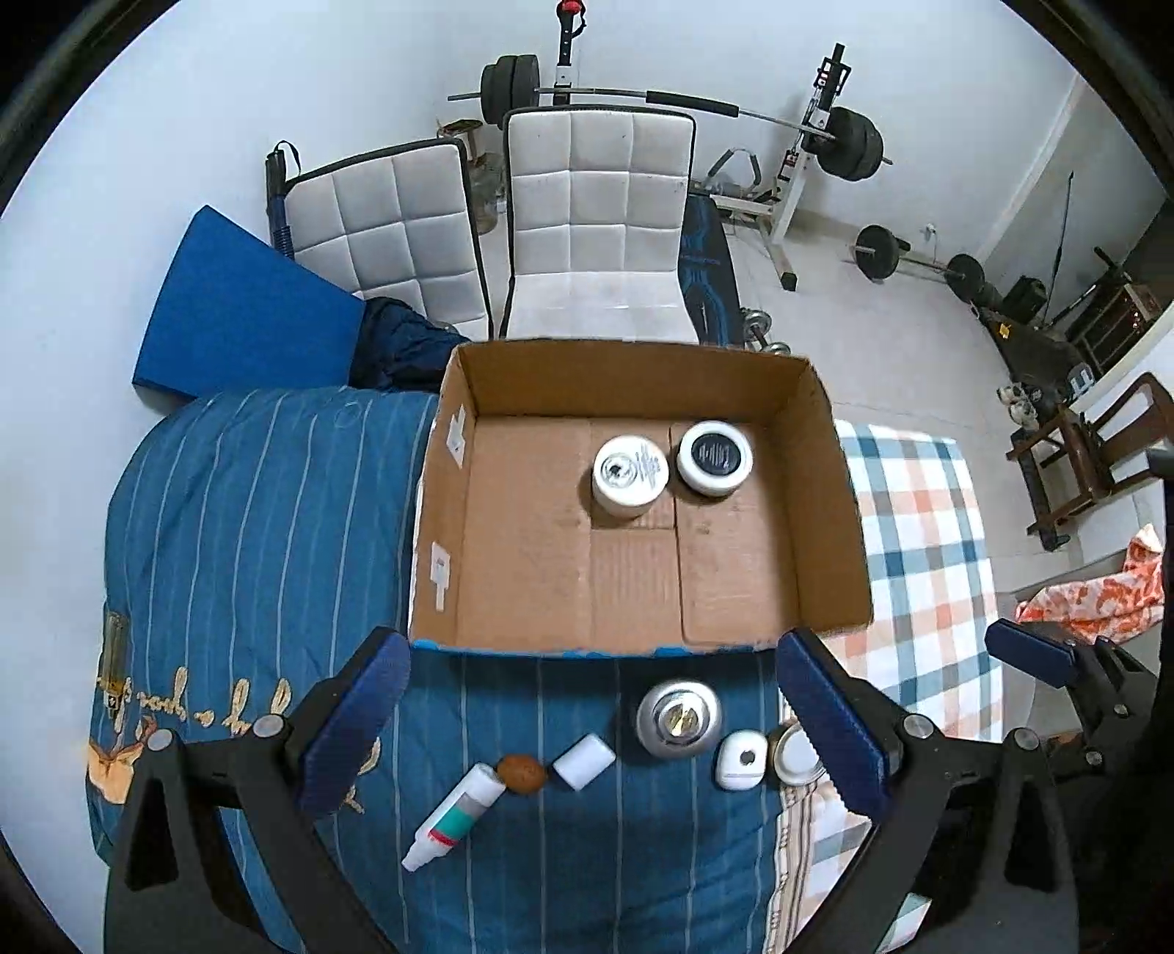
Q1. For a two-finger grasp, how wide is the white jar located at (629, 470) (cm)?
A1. 7.6 centimeters

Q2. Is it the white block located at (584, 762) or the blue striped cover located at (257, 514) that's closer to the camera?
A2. the white block

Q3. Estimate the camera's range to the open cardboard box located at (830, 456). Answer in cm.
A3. 35.1 centimeters

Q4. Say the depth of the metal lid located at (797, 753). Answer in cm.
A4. 32.6 centimeters

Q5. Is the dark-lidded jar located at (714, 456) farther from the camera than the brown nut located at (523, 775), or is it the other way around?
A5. the dark-lidded jar

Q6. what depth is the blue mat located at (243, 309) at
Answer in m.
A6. 0.499 meters

